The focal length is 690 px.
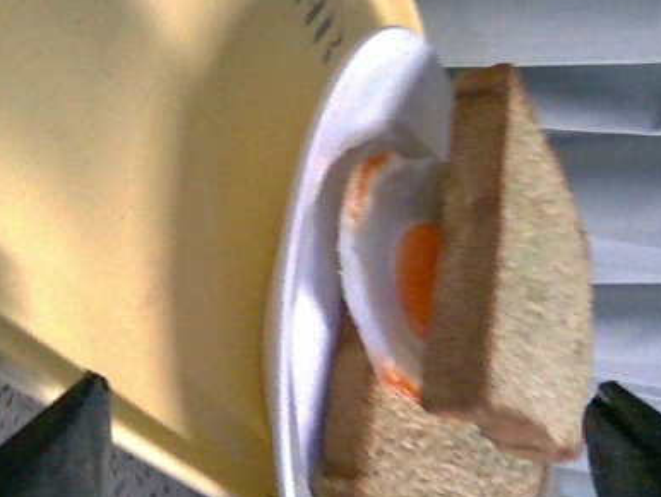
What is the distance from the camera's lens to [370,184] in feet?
0.727

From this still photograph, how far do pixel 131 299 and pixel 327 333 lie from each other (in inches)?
3.52

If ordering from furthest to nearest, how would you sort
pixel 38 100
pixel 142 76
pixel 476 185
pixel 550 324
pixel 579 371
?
1. pixel 579 371
2. pixel 550 324
3. pixel 476 185
4. pixel 142 76
5. pixel 38 100

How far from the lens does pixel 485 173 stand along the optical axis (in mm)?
214

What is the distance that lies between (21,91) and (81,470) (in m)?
0.069

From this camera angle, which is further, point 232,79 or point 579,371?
point 579,371

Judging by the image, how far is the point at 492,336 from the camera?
0.195m

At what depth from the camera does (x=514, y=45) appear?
33.2cm

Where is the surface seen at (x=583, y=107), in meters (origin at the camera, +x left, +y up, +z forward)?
(-0.132, 0.074, 0.366)

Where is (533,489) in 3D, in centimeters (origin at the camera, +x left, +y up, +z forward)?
(-8.6, -10.2, 29.3)

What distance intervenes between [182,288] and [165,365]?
0.019m

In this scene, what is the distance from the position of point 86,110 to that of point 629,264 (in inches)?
15.85

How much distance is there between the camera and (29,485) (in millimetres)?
74

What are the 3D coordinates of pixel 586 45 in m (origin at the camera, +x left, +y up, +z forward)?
(-0.117, 0.093, 0.320)

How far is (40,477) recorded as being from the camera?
0.250 ft

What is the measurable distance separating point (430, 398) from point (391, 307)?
0.105 feet

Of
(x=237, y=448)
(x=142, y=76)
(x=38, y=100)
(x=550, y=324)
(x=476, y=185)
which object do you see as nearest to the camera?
(x=38, y=100)

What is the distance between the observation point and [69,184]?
13.1 centimetres

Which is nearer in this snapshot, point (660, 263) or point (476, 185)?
point (476, 185)

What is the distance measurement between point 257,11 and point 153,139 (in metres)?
0.064

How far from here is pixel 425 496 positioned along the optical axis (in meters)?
0.236

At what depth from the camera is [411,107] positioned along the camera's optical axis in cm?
23.6

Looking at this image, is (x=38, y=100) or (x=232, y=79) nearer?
(x=38, y=100)
